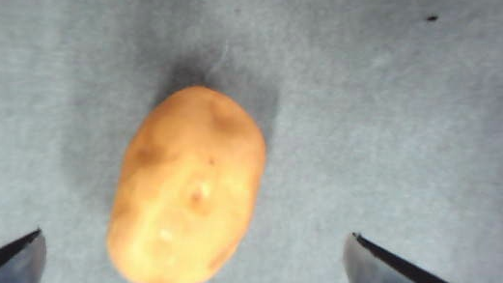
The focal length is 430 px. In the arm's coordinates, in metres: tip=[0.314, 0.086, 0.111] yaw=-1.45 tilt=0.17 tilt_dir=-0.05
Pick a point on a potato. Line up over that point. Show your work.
Potato: pixel (186, 187)
Going straight down, the gripper lands at: (198, 199)
Offset right in the picture ≈ -0.004 m
Offset up in the picture ≈ 0.005 m
Picture right, in the arm's axes = (cos(yaw), sin(yaw)) = (cos(-1.45), sin(-1.45)) = (0.121, -0.993)
Picture up, in the arm's axes = (-sin(yaw), cos(yaw)) = (0.993, 0.121)
Move = offset right × picture right + offset up × picture up = -0.004 × (0.121, -0.993) + 0.005 × (0.993, 0.121) = (0.004, 0.005) m
Goal = tip + move = (0.314, 0.086) + (0.004, 0.005) = (0.318, 0.091) m
Length of the move = √(0.004² + 0.005²) = 0.006 m
Already lined up (within 0.02 m)? 0.006 < 0.02, so yes
